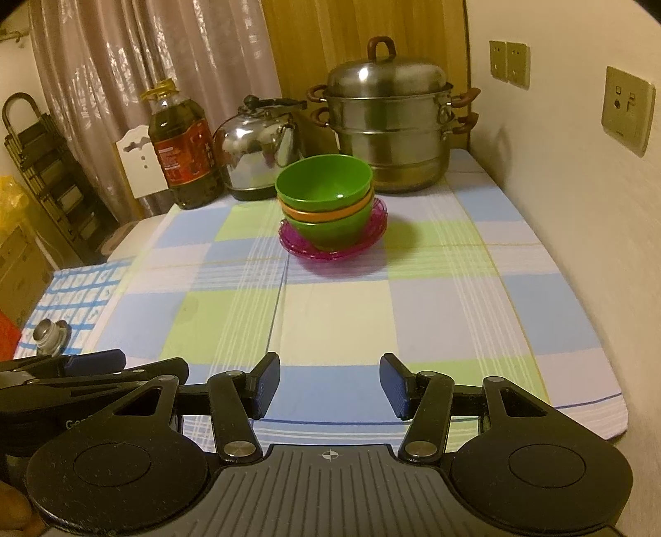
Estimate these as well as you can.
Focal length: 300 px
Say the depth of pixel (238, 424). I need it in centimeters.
6.6
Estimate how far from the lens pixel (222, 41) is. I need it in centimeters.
119.4
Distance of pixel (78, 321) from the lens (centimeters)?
94.3
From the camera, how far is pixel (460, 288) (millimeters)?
423
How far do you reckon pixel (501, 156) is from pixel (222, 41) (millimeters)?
1522
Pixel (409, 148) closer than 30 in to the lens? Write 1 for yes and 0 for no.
1
